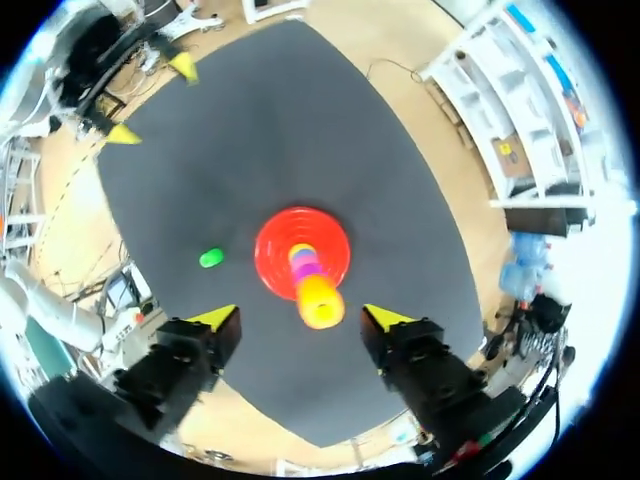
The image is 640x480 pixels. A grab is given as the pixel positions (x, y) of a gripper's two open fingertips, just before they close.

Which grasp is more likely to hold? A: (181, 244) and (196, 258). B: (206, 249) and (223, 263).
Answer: B

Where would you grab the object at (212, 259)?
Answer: [[207, 245], [220, 268]]

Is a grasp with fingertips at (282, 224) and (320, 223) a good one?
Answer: No

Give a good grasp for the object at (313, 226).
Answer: [[285, 302], [347, 285]]

